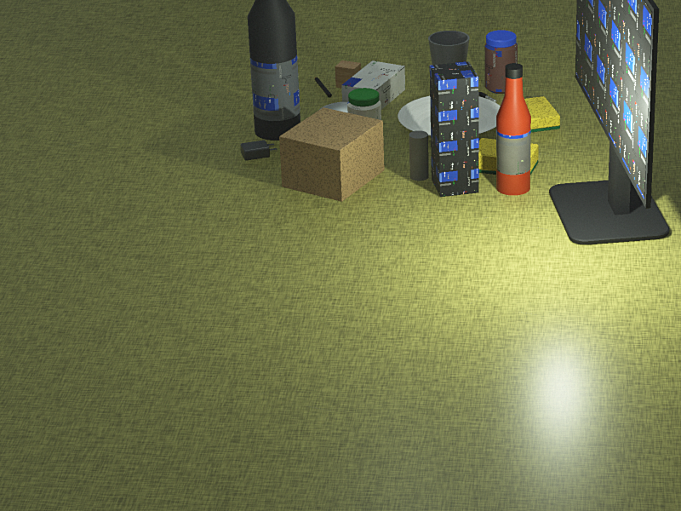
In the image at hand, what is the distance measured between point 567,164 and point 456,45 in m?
0.401

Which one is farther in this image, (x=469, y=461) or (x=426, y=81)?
(x=426, y=81)

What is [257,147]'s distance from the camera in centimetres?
353.5

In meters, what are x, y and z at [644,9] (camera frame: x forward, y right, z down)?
(2.895, 0.458, -0.370)

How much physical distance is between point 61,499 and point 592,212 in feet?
3.697

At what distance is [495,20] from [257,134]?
0.744m

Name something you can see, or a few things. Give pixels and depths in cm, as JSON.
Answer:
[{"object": "box", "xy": [378, 81], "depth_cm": 371.4}, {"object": "plug", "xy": [256, 150], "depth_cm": 353.2}]

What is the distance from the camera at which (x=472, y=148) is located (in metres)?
3.342

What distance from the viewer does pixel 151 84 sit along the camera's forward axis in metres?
3.875

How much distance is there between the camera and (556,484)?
2.594m

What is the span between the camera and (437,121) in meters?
3.316

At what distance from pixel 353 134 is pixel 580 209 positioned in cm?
42.1

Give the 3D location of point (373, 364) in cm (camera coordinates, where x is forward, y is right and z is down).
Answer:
(288.6, 4.9, 16.3)

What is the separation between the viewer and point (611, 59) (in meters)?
3.150

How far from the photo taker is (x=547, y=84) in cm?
379.9

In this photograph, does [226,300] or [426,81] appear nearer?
[226,300]

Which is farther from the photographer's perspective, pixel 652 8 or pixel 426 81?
pixel 426 81

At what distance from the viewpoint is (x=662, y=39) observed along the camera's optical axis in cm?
398.5
